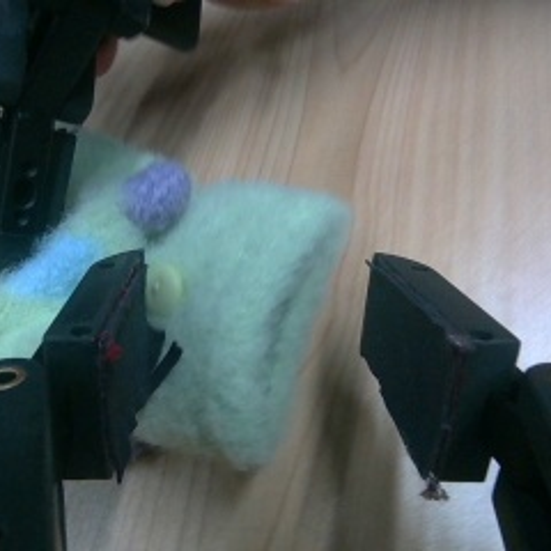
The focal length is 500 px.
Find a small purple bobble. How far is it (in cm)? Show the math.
Position in the image: (159, 187)
Edges: (127, 217), (189, 176)
Size in the image = √((189 - 127)² + (217 - 176)²) = 74 px
Actual size ≈ 1.8 cm
Depth = focal length · actual size / size in the image = 500 · 1.8 / 74 = 12.2 cm
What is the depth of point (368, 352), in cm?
10.3
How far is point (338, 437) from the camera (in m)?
0.11
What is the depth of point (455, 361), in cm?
6.9
